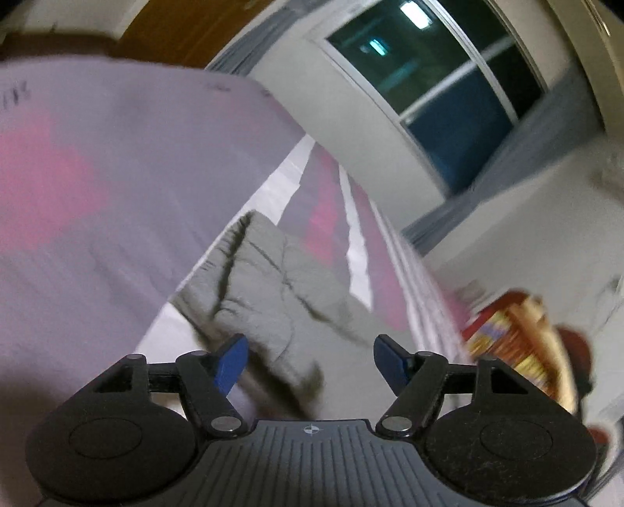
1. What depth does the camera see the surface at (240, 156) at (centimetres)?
38.0 cm
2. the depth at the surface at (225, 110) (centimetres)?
44.2 cm
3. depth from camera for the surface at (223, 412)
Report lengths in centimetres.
6.4 cm
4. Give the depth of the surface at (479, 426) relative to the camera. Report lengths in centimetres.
5.2 cm
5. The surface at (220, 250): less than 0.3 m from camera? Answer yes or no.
yes
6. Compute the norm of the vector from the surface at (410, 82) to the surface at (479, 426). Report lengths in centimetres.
223.0 cm
